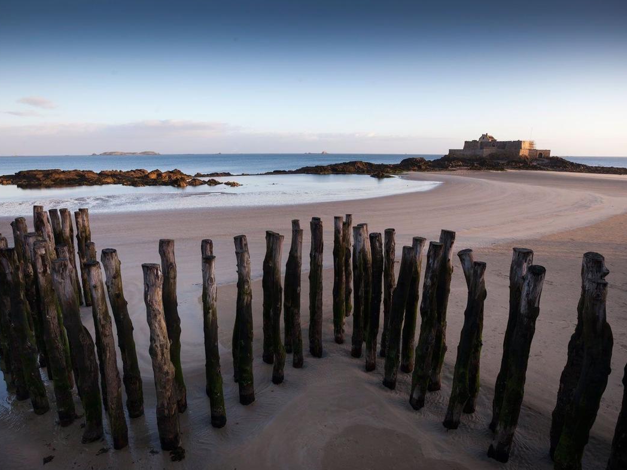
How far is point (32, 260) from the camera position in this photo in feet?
13.9

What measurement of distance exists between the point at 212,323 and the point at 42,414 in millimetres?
2182

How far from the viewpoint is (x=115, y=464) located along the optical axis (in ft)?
11.2

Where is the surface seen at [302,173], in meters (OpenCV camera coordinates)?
(-1.58, -8.58, 53.17)

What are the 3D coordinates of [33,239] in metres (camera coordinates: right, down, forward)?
(-3.12, 0.05, 4.19)

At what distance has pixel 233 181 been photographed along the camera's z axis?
123 feet

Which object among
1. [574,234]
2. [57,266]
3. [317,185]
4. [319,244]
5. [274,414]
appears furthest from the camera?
[317,185]

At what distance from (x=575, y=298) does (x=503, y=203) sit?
14.1 metres

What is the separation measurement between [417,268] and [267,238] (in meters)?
1.74

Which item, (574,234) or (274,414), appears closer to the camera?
(274,414)

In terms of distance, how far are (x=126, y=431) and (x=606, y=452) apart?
4.45 meters

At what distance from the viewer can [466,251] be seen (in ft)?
12.7

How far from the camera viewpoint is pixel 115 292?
3559 mm

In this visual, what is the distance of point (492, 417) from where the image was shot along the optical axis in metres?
3.92

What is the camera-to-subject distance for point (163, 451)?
359 cm

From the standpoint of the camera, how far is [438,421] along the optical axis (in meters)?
3.96

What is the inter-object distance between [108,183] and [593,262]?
3816 cm

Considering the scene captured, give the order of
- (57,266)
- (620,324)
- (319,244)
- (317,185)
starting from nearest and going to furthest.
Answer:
(57,266) < (319,244) < (620,324) < (317,185)

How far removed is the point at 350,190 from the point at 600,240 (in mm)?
19386

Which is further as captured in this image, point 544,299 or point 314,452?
point 544,299

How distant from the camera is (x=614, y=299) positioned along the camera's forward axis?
269 inches

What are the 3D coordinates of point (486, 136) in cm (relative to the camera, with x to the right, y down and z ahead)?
(3408, -1941, 7671)

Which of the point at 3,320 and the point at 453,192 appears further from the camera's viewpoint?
the point at 453,192
